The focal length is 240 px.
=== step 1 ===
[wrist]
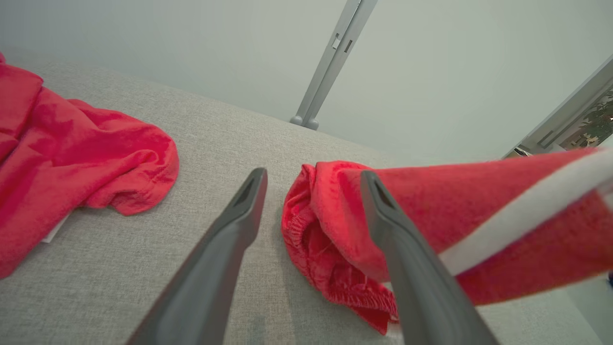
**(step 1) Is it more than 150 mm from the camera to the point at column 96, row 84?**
Yes.

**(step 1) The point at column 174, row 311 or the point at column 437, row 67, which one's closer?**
Looks like the point at column 174, row 311.

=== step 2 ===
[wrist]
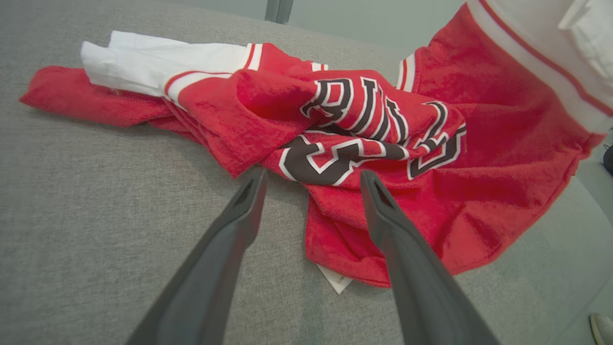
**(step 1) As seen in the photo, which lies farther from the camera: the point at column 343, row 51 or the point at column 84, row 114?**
The point at column 343, row 51.

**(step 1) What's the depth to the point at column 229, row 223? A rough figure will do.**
I'd say 82 mm.

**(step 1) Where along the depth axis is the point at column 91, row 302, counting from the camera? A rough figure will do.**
127 mm or so.

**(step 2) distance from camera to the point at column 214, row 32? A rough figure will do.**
Looks like 245 mm.

